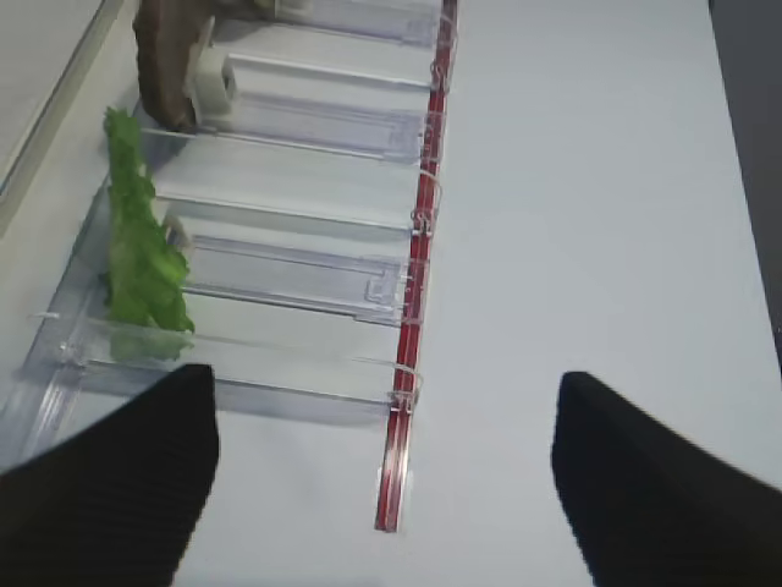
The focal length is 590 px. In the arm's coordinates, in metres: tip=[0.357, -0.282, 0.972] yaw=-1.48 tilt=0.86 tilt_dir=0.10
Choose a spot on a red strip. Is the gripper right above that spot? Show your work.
Red strip: at (400, 418)
Where the gripper would land: (392, 505)
Gap right in the picture ≈ 0.004 m
Gap up in the picture ≈ 0.040 m
Picture right, in the arm's axes = (cos(yaw), sin(yaw)) = (cos(-1.48), sin(-1.48)) = (0.091, -0.996)
Picture up, in the arm's axes = (-sin(yaw), cos(yaw)) = (0.996, 0.091)
Move = gap right × picture right + gap up × picture up = 0.004 × (0.091, -0.996) + 0.040 × (0.996, 0.091) = (0.040, 0.000) m
Goal = tip + move = (0.357, -0.282) + (0.040, 0.000) = (0.397, -0.282) m
Length of the move = √(0.040² + 0.000²) = 0.040 m
Lined up (within 0.02 m)? 0.040 ≥ 0.02, so no
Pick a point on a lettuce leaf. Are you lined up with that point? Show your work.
Lettuce leaf: at (148, 269)
Where the gripper would land: (392, 505)
Gap right in the picture ≈ -0.102 m
Gap up in the picture ≈ 0.083 m
Picture right, in the arm's axes = (cos(yaw), sin(yaw)) = (cos(-1.48), sin(-1.48)) = (0.091, -0.996)
Picture up, in the arm's axes = (-sin(yaw), cos(yaw)) = (0.996, 0.091)
Move = gap right × picture right + gap up × picture up = -0.102 × (0.091, -0.996) + 0.083 × (0.996, 0.091) = (0.073, 0.109) m
Goal = tip + move = (0.357, -0.282) + (0.073, 0.109) = (0.430, -0.173) m
Length of the move = √(0.073² + 0.109²) = 0.131 m
Lined up (within 0.02 m)? 0.131 ≥ 0.02, so no
